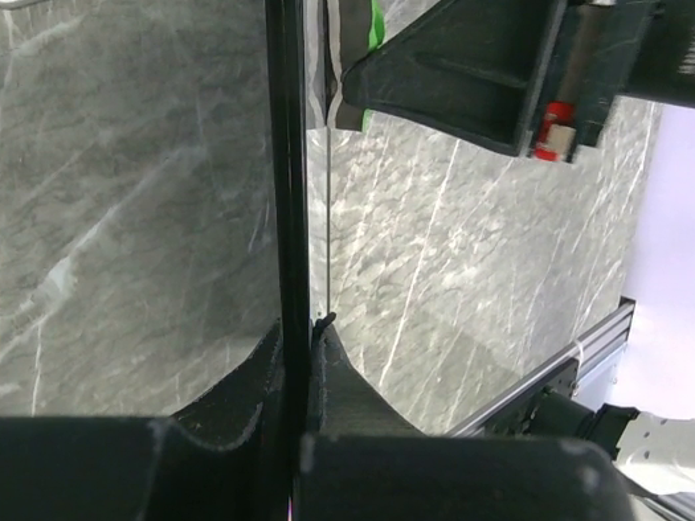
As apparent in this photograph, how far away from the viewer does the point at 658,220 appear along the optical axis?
2.439ft

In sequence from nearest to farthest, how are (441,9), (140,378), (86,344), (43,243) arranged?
(441,9), (43,243), (86,344), (140,378)

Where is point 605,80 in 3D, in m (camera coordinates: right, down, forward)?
(0.079, -0.055, 0.162)

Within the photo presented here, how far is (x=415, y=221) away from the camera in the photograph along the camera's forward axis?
0.388 m

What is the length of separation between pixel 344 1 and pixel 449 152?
19.5cm

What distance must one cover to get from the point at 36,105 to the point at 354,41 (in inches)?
5.22

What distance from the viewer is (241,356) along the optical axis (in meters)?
0.311

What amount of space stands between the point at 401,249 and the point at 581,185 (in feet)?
0.935

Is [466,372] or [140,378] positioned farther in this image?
[466,372]

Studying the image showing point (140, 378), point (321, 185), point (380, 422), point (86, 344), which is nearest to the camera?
point (380, 422)

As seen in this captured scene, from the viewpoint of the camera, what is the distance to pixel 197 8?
23.6 centimetres

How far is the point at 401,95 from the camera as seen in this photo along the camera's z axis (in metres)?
0.211

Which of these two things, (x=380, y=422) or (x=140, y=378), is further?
(x=140, y=378)

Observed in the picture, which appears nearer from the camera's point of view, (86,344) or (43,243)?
(43,243)

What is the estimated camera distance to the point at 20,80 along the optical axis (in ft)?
0.646

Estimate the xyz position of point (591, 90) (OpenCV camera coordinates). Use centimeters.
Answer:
(7.6, -5.3, 16.5)

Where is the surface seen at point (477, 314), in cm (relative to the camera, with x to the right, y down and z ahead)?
(12.2, 5.1, 49.1)

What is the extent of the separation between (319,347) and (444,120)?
0.402 feet

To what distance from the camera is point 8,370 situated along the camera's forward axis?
8.79 inches

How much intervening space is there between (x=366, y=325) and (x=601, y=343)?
51.8cm

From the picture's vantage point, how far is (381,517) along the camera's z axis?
0.030m

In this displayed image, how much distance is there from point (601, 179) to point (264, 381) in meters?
0.596

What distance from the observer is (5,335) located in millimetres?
218
